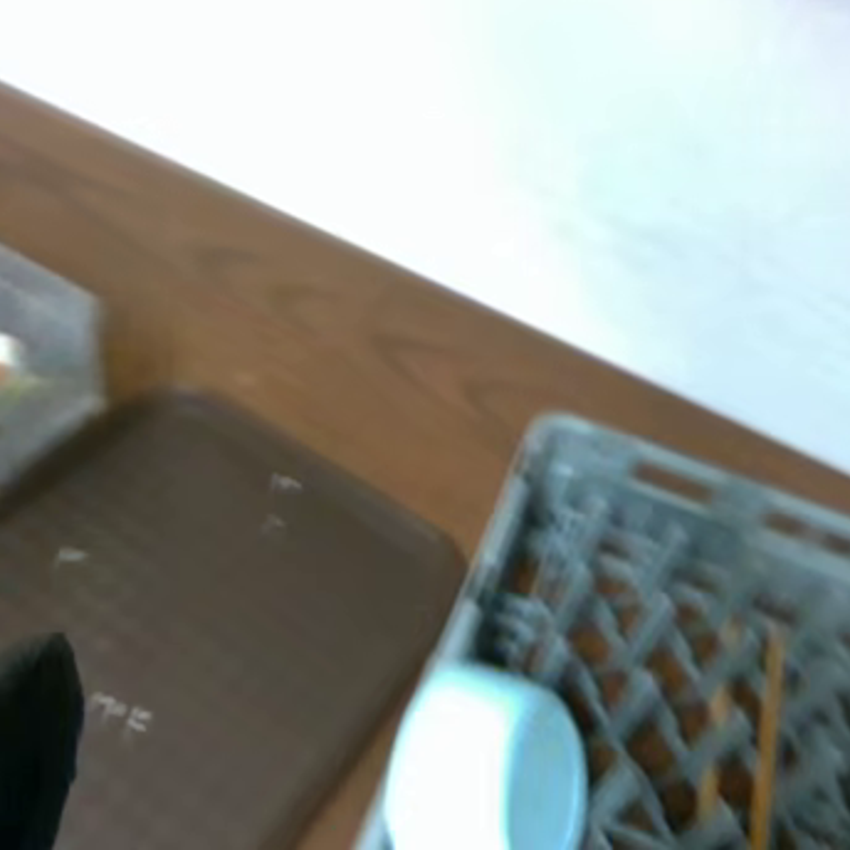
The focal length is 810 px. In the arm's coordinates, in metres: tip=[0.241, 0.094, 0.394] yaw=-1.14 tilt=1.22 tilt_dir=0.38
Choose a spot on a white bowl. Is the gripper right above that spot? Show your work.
White bowl: at (485, 779)
Where the gripper would land: below the picture
Gap right in the picture ≈ 0.039 m
Gap up in the picture ≈ 0.094 m
Picture right, in the arm's axes = (cos(yaw), sin(yaw)) = (cos(-1.14), sin(-1.14)) = (0.418, -0.909)
Picture up, in the arm's axes = (-sin(yaw), cos(yaw)) = (0.909, 0.418)
Move = gap right · picture right + gap up · picture up = 0.039 · (0.418, -0.909) + 0.094 · (0.909, 0.418) = (0.102, 0.004) m
Target = tip + move = (0.241, 0.094) + (0.102, 0.004) = (0.343, 0.098) m
Distance to move = √(0.102² + 0.004²) = 0.102 m
Lined up (within 0.02 m)? 0.102 ≥ 0.02, so no
